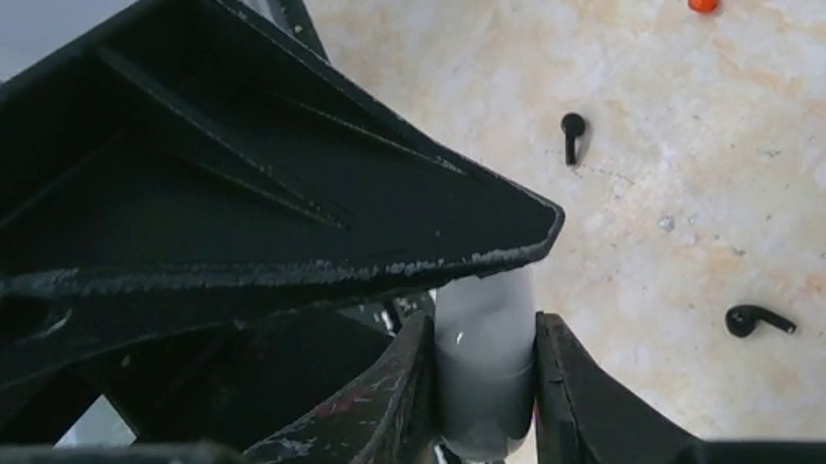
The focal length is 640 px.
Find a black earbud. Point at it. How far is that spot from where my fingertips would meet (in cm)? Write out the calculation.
Where the fingertips would meet: at (495, 325), depth ≈ 14.9 cm
Black earbud: at (743, 318), depth ≈ 31.9 cm
Forward = object depth - fingertip depth = 31.9 - 14.9 = 17.0 cm
Right of the fingertips ≈ 11.9 cm
Down from the fingertips ≈ 2.0 cm
Straight-line distance = sqrt(forward^2 + right^2 + down^2) = sqrt(17.0^2 + 11.9^2 + 2.0^2) = 20.8 cm
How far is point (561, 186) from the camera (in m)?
0.40
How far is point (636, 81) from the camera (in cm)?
38.4
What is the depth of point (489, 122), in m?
0.45
